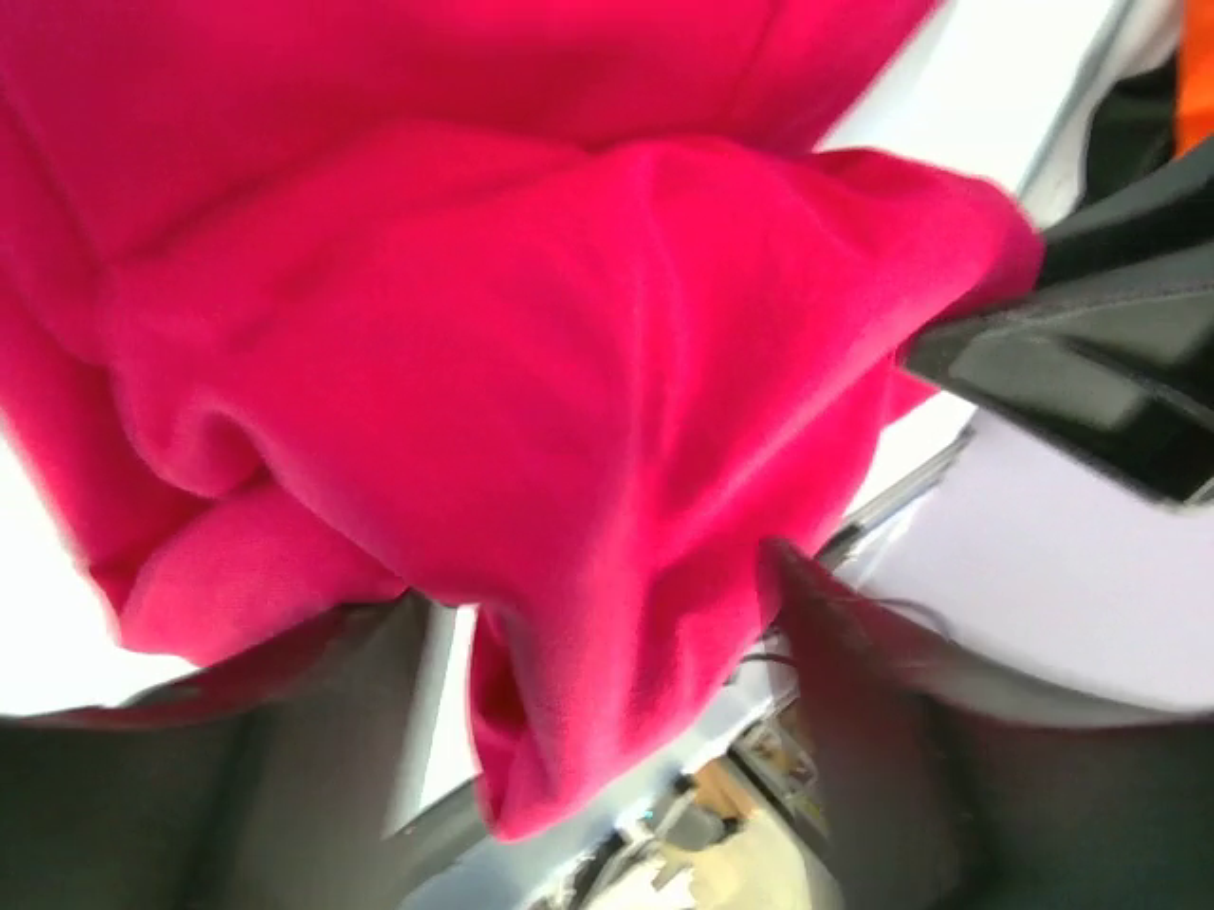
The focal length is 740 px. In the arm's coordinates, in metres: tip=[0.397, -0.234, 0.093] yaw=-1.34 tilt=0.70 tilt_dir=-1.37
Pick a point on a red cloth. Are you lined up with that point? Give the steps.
Red cloth: at (482, 302)
Spot straight below the gripper: (601, 539)
Gap right in the picture ~ -0.001 m
Gap up in the picture ~ 0.041 m
Picture right, in the arm's axes = (cos(yaw), sin(yaw)) = (cos(-1.34), sin(-1.34)) = (0.229, -0.973)
Picture up, in the arm's axes = (-sin(yaw), cos(yaw)) = (0.973, 0.229)
Move = gap right * picture right + gap up * picture up = -0.001 * (0.229, -0.973) + 0.041 * (0.973, 0.229) = (0.040, 0.010) m
Goal = tip + move = (0.397, -0.234) + (0.040, 0.010) = (0.437, -0.224) m
Distance to move = sqrt(0.040**2 + 0.010**2) = 0.041 m
Lined up (within 0.02 m)? 0.041 >= 0.02, so no
